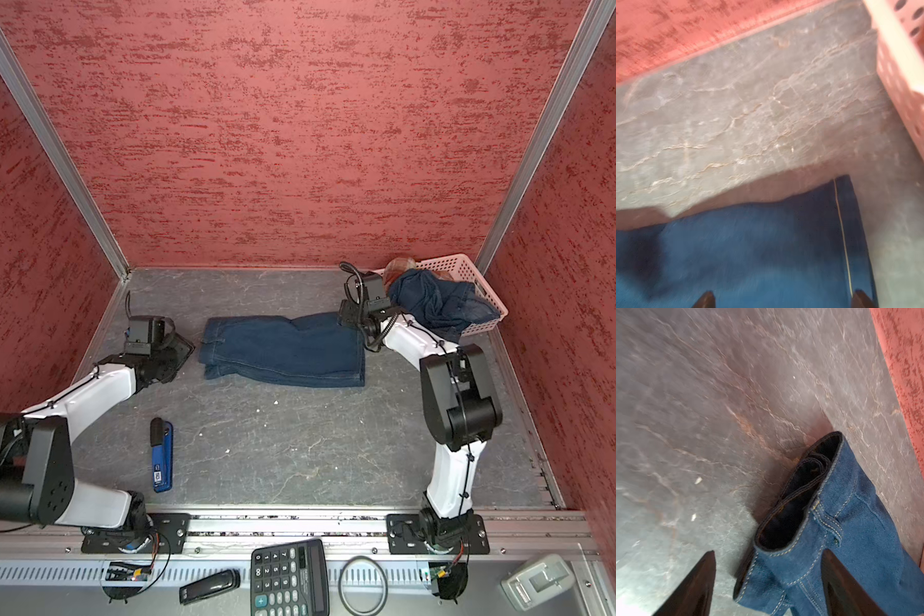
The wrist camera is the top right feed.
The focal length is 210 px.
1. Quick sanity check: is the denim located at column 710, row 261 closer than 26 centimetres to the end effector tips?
Yes.
